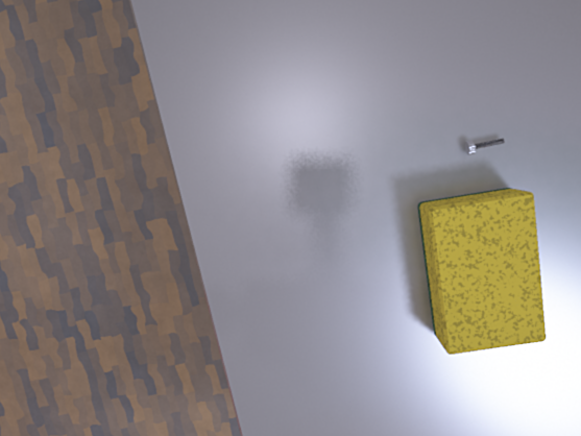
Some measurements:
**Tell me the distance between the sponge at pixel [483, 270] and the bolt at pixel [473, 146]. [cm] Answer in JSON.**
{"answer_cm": 8.7}

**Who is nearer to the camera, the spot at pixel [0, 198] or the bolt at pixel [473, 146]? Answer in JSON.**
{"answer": "bolt at pixel [473, 146]"}

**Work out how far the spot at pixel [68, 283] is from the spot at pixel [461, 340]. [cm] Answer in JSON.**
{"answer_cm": 115.9}

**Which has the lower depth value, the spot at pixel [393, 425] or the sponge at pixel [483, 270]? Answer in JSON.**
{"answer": "sponge at pixel [483, 270]"}

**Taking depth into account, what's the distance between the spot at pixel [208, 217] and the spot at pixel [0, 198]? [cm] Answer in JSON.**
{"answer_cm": 110.1}

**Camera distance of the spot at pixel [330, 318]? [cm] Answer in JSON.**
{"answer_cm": 35.9}

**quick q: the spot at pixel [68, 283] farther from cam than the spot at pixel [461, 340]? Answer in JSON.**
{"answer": true}

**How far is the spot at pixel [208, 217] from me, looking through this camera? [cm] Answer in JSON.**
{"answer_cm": 35.1}

